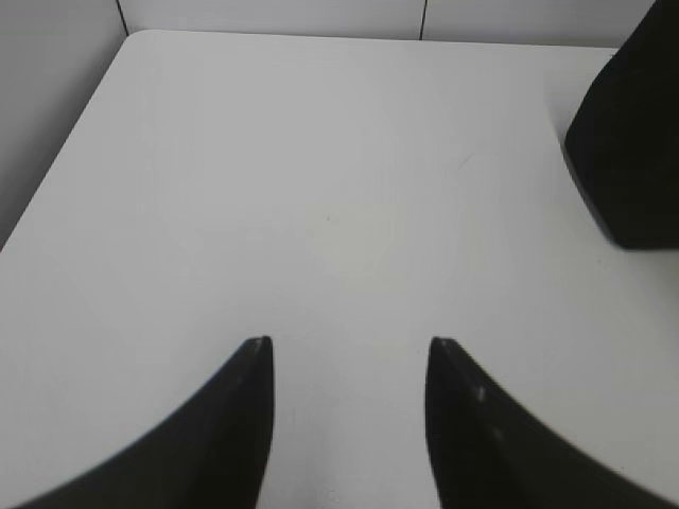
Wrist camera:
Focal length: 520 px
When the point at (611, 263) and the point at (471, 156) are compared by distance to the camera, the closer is the point at (611, 263).
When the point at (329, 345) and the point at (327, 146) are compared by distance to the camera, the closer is the point at (329, 345).
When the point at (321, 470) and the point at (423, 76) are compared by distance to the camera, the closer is the point at (321, 470).
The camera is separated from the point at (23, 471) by 0.282 metres.
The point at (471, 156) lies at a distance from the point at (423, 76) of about 0.138 metres.
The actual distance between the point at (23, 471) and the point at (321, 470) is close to 0.161 metres.
